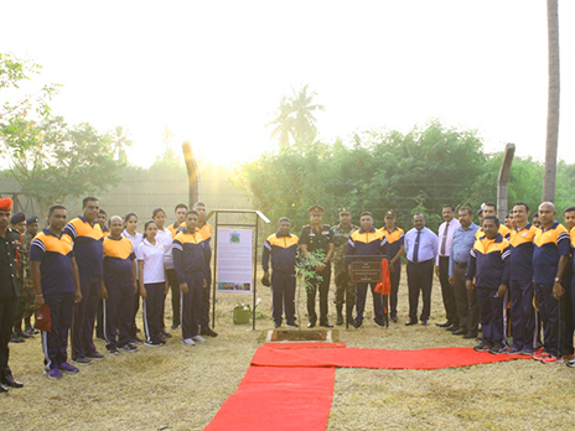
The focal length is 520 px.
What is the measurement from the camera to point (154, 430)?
4162mm

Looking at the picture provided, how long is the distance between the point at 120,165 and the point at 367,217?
29.4m

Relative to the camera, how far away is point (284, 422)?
165 inches

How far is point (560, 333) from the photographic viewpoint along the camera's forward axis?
582cm

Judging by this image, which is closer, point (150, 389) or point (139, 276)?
point (150, 389)

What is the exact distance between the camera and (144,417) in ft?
14.6

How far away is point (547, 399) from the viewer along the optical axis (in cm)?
449

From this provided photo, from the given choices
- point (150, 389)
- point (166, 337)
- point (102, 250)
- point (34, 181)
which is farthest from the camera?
point (34, 181)

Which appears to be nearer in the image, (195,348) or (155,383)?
(155,383)

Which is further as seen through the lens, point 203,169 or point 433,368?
point 203,169

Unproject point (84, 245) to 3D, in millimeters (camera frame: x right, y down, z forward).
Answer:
(-2308, 356, 6274)

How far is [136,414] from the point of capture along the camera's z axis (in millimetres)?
4554

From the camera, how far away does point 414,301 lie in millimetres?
8342

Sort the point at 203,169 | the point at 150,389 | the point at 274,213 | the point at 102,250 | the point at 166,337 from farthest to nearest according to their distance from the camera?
the point at 203,169
the point at 274,213
the point at 166,337
the point at 102,250
the point at 150,389

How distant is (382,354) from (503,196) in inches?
158

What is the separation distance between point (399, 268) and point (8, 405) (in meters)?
5.94

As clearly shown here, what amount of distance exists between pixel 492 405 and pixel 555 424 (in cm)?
59

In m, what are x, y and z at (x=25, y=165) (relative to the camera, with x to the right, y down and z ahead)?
(-14.22, -2.70, 30.37)

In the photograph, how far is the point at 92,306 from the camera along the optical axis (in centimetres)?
637

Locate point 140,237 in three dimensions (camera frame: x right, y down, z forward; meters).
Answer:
(-2.02, 0.31, 7.53)

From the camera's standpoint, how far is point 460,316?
7.59 m

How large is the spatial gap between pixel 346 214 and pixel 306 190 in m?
7.38

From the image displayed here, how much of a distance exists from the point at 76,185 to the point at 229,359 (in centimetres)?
2816
